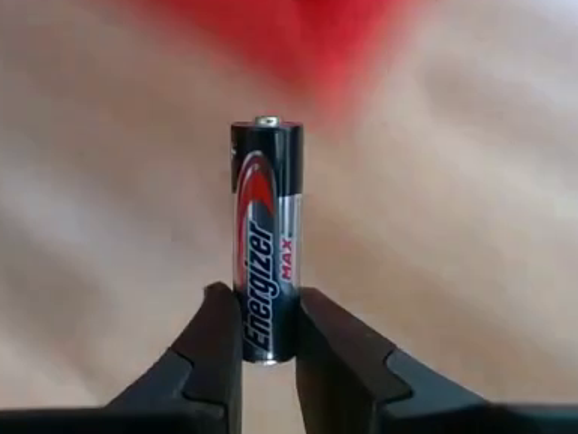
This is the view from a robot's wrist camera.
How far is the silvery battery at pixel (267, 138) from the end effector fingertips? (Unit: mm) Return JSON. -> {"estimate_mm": 39}
